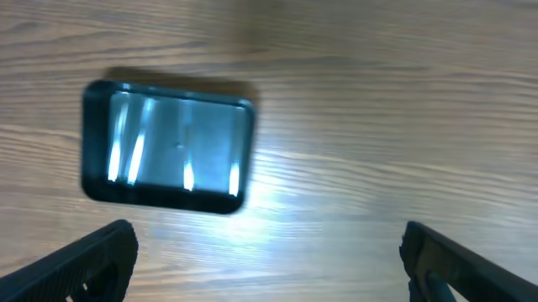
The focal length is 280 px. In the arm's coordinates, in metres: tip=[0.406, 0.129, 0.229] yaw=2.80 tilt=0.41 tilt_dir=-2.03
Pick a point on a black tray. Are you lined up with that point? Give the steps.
Black tray: pixel (91, 151)
Where the gripper would land: (260, 160)
Error right in the picture ≈ -0.192 m
Error up in the picture ≈ 0.010 m
Picture right, in the arm's axes = (cos(yaw), sin(yaw)) = (cos(2.80), sin(2.80)) = (-0.942, 0.335)
Picture up, in the arm's axes = (-sin(yaw), cos(yaw)) = (-0.335, -0.942)
Move = error right * picture right + error up * picture up = -0.192 * (-0.942, 0.335) + 0.010 * (-0.335, -0.942) = (0.178, -0.074) m
Goal = tip + move = (0.406, 0.129) + (0.178, -0.074) = (0.584, 0.055) m
Length of the move = sqrt(0.178^2 + (-0.074)^2) = 0.193 m
Lined up (within 0.02 m)? 0.193 >= 0.02, so no
